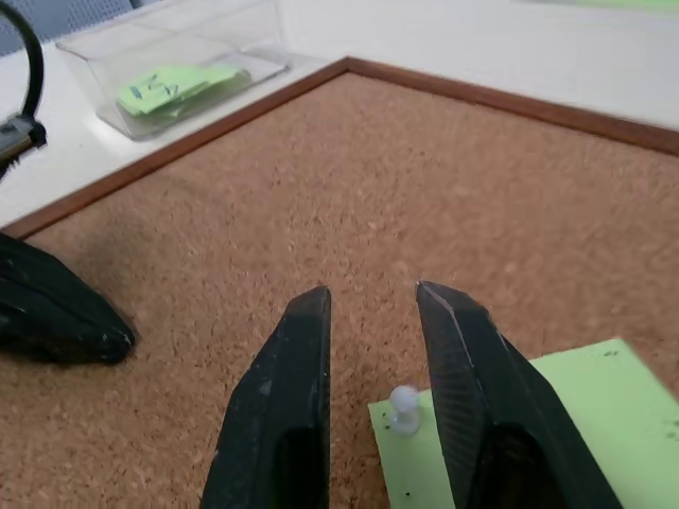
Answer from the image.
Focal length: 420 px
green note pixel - (602, 414)
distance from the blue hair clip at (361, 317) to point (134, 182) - not in view
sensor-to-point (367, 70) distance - 28.1 centimeters
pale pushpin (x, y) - (403, 407)
